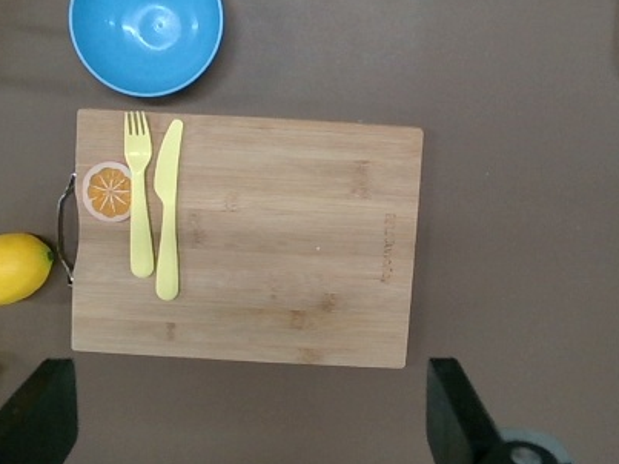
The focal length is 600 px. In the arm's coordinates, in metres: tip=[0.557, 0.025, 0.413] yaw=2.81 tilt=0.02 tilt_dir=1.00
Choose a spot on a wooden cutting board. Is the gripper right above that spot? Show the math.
Wooden cutting board: pixel (297, 215)
Going straight down, the gripper lands at: (282, 166)
Error right in the image ≈ 0.012 m
Error up in the image ≈ -0.048 m
Image right, in the arm's axes = (cos(yaw), sin(yaw)) = (cos(2.81), sin(2.81)) = (-0.946, 0.326)
Image up, in the arm's axes = (-sin(yaw), cos(yaw)) = (-0.326, -0.946)
Move = error right × image right + error up × image up = 0.012 × (-0.946, 0.326) + (-0.048) × (-0.326, -0.946) = (0.004, 0.049) m
Target = tip + move = (0.557, 0.025) + (0.004, 0.049) = (0.561, 0.074) m
Length of the move = √(0.004² + 0.049²) = 0.049 m
Lined up (within 0.02 m)? 0.049 ≥ 0.02, so no
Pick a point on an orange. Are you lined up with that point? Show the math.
Orange: pixel (106, 189)
Going straight down, the gripper lands at: (282, 166)
Error right in the image ≈ -0.167 m
Error up in the image ≈ -0.017 m
Image right, in the arm's axes = (cos(yaw), sin(yaw)) = (cos(2.81), sin(2.81)) = (-0.946, 0.326)
Image up, in the arm's axes = (-sin(yaw), cos(yaw)) = (-0.326, -0.946)
Move = error right × image right + error up × image up = -0.167 × (-0.946, 0.326) + (-0.017) × (-0.326, -0.946) = (0.164, -0.038) m
Target = tip + move = (0.557, 0.025) + (0.164, -0.038) = (0.721, -0.013) m
Length of the move = √(0.164² + (-0.038)²) = 0.168 m
Lined up (within 0.02 m)? 0.168 ≥ 0.02, so no
